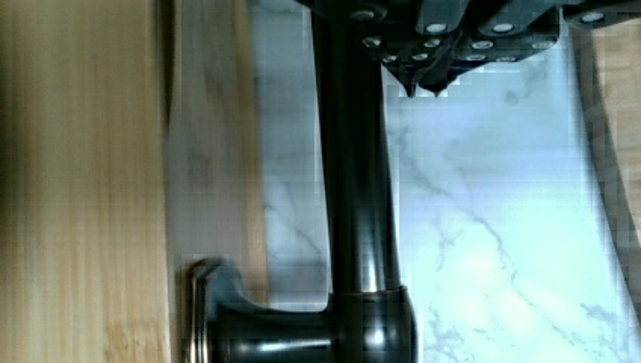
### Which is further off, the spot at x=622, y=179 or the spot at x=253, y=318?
The spot at x=622, y=179.

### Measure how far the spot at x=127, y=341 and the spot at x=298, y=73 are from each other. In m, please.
~0.151 meters.

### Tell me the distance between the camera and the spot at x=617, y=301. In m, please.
~0.207 meters.

